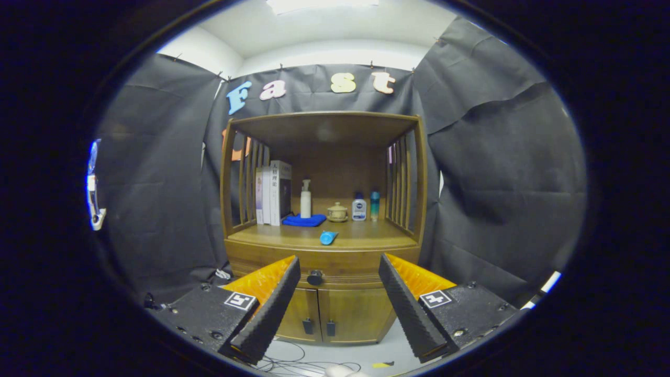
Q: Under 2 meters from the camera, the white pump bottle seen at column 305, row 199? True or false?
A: True.
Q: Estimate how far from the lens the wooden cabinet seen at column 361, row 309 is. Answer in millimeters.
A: 371
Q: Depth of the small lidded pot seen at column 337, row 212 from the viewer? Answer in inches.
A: 26.1
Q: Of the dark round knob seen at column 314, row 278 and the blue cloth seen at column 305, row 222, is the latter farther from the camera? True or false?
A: True.
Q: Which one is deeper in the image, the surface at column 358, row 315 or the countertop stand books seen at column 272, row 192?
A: countertop stand books seen at column 272, row 192
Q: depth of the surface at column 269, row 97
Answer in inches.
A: 40.5
